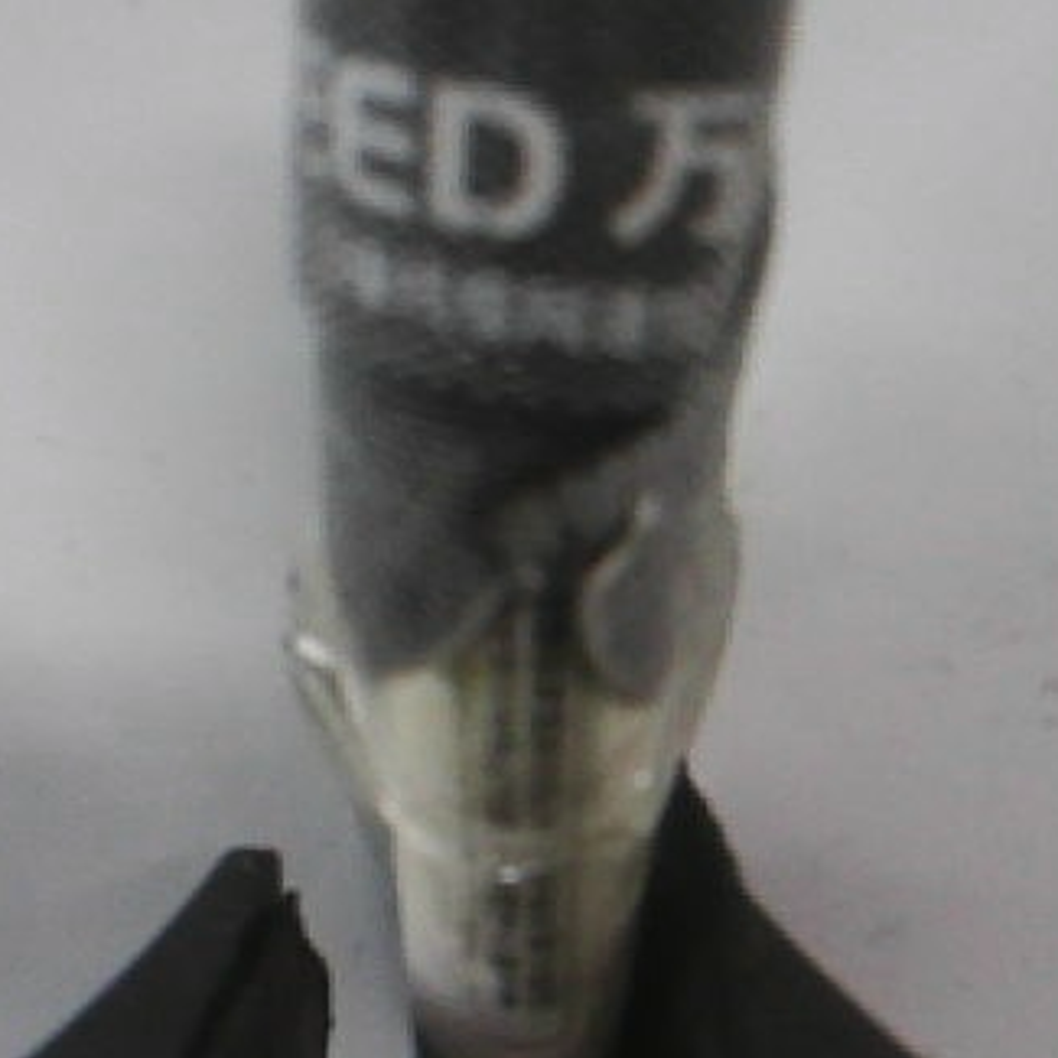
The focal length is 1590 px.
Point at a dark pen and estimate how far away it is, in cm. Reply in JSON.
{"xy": [525, 545], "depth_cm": 8.3}
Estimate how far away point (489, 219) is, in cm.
7.5
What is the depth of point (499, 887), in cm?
9.8
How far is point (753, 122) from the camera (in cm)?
8.5
